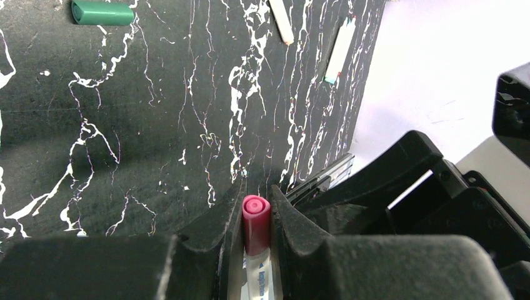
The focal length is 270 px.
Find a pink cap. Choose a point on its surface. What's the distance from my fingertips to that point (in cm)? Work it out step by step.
Where the fingertips would meet: at (256, 186), depth ≈ 14.9 cm
Pink cap: at (256, 206), depth ≈ 11.5 cm
Forward = object depth − fingertip depth = 11.5 − 14.9 = -3.4 cm
Right of the fingertips ≈ 0.0 cm
Down from the fingertips ≈ 0.4 cm
Total distance = √(forward² + right² + down²) = √((-3.4)² + 0.0² + 0.4²) = 3.4 cm
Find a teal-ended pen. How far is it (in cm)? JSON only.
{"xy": [111, 14], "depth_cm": 15.7}
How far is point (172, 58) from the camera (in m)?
0.21
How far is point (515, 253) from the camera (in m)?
0.11
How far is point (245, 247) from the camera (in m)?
0.12
